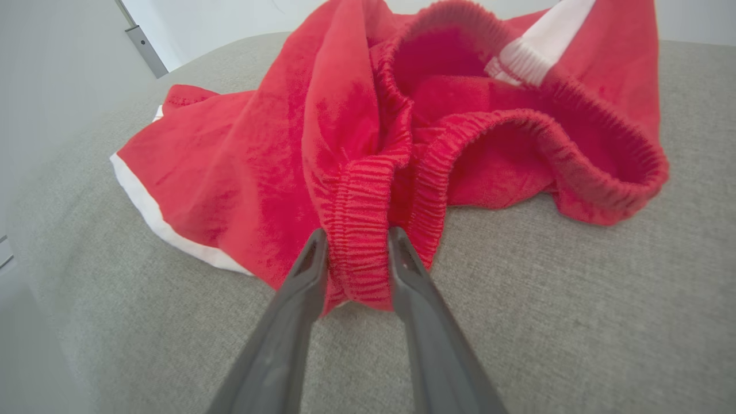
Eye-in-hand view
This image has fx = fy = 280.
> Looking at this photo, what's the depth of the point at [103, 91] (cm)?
77.7 centimeters
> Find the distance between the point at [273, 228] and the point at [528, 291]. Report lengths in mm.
113 millimeters
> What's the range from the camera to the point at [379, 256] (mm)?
103 millimeters
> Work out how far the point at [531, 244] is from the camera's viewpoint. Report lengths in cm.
11.0 centimeters
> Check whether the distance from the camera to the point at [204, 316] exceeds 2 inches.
yes
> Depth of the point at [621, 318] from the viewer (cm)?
8.8 centimeters
